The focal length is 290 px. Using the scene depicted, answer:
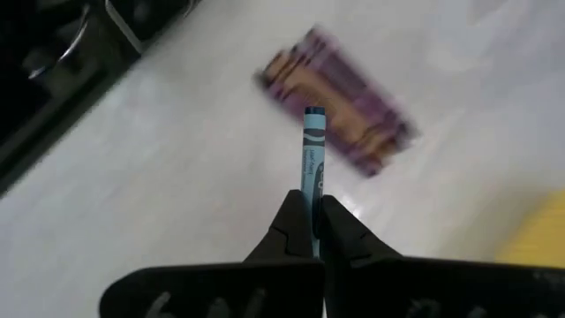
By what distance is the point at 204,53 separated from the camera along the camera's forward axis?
0.166 meters

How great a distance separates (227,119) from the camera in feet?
0.540

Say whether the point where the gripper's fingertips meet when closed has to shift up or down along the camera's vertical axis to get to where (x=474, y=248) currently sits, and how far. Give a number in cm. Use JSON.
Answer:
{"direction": "down", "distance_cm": 3.7}

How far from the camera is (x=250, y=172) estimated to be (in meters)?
0.164

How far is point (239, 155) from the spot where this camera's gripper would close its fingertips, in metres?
0.069

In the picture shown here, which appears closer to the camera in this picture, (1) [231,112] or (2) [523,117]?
(1) [231,112]

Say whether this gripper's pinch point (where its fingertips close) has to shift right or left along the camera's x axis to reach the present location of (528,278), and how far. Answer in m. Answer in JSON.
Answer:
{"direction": "right", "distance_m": 0.022}

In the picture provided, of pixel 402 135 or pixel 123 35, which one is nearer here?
pixel 123 35

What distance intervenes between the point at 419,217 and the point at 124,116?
18.3cm

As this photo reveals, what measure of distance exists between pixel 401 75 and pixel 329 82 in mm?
52

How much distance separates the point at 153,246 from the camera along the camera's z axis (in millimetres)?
153

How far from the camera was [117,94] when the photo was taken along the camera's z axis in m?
0.157

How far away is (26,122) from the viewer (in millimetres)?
149

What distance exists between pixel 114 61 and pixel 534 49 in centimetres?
27.6

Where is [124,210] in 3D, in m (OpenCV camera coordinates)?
(-0.087, 0.027, 0.152)

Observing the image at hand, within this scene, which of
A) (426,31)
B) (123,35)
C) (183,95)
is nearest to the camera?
(123,35)

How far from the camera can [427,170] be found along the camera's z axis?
0.179 meters

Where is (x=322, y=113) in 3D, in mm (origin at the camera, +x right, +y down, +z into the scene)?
(13, -17, 105)

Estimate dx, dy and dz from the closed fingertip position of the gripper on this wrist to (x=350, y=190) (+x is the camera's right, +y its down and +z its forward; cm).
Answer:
(2.7, -0.1, 6.2)

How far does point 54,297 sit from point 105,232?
38 millimetres

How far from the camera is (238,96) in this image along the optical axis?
167mm

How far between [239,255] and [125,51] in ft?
0.430

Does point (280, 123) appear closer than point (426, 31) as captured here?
Yes

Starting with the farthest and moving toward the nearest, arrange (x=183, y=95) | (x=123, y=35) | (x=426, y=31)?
(x=426, y=31)
(x=183, y=95)
(x=123, y=35)

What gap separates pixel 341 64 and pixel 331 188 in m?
0.074

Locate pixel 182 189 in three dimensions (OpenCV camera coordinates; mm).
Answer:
(-58, 16, 158)

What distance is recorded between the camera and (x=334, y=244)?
3.05 inches
